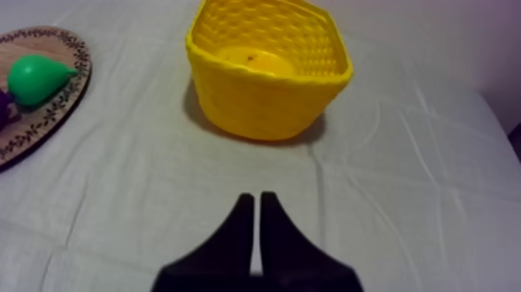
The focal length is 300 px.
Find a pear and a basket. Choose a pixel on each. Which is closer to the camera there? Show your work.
Pear: pixel (34, 78), depth ≈ 26.1 cm
Basket: pixel (263, 105), depth ≈ 29.2 cm
Depths: 26.1 < 29.2
Answer: pear
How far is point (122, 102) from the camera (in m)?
0.331
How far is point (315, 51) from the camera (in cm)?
41.6
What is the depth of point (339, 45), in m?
0.356
